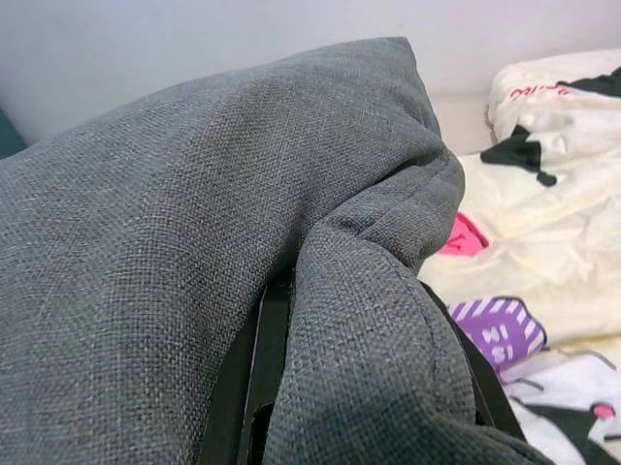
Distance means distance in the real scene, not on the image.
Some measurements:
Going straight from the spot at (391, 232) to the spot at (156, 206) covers 0.053 m.
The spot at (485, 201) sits 0.411 m from the camera.
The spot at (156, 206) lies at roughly 0.081 m from the camera.
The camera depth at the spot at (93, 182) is 0.092 m.
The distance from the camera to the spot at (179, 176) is 0.086 m.
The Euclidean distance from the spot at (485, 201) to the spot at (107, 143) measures 0.390 m.
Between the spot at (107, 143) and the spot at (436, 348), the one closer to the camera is the spot at (436, 348).
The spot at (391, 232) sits 0.095 m from the camera.
